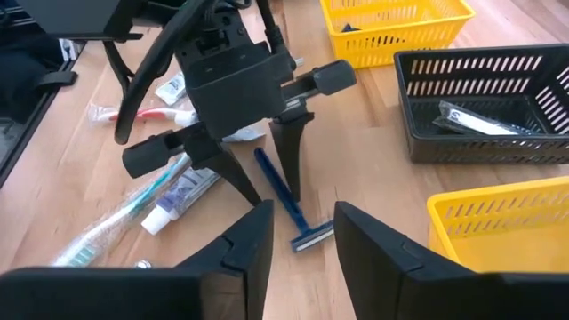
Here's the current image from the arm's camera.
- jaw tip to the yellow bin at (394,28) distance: 11.1 inches
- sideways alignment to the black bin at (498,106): right by 8.4 inches
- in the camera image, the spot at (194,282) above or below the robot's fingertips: below
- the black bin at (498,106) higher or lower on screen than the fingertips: higher
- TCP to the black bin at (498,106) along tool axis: 8.0 inches
